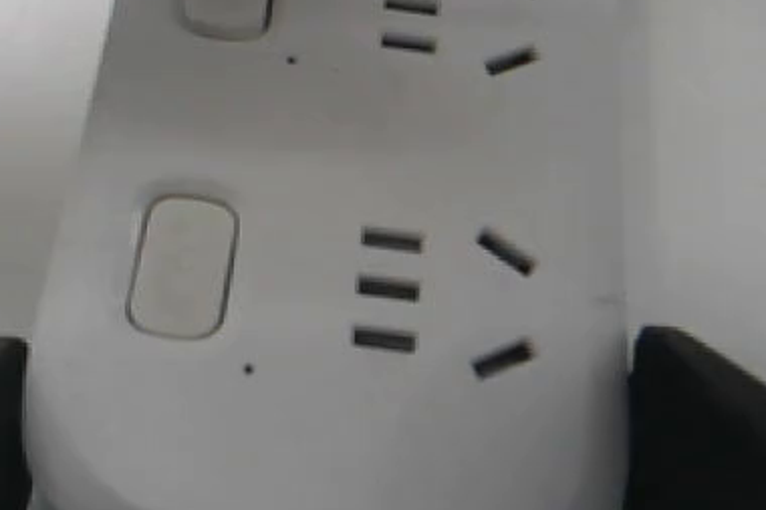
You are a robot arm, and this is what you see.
Is the end switch at column 182, row 267's width under 3 cm? Reply YES or NO. -> YES.
how long is the thing, the end switch at column 182, row 267 -> About 1.7 cm.
